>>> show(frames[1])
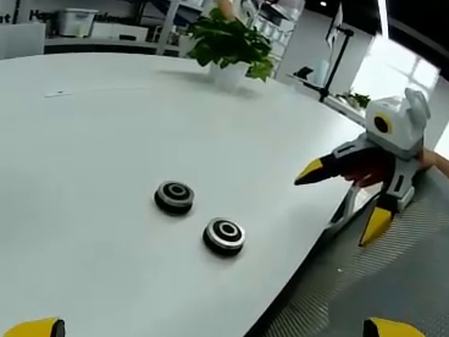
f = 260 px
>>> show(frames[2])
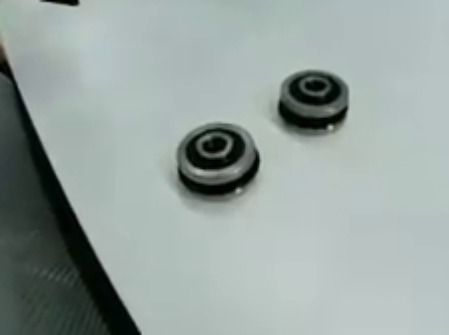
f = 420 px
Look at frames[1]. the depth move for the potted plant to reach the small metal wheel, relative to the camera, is closer
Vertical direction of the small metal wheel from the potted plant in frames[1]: down
